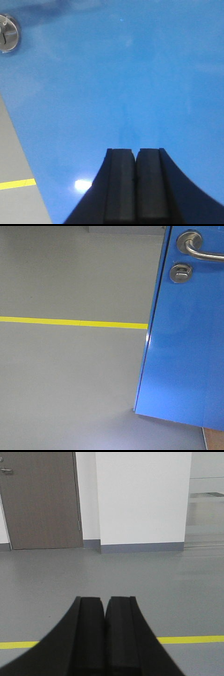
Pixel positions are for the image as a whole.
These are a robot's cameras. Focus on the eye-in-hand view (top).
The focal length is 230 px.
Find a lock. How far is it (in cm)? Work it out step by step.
Position in the image: (3, 34)
Edge pixels: (2, 15), (2, 51)
Apparent size = 51 − 15 = 36 px
True size ≈ 5.5 cm
Distance from the camera = focal length × true size ÷ apparent size = 230 × 5.5 ÷ 36 = 35.1 cm
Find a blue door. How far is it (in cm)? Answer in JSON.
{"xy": [163, 79], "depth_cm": 38.9}
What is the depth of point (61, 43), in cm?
35.8
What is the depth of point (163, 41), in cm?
35.8
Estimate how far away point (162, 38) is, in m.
0.355
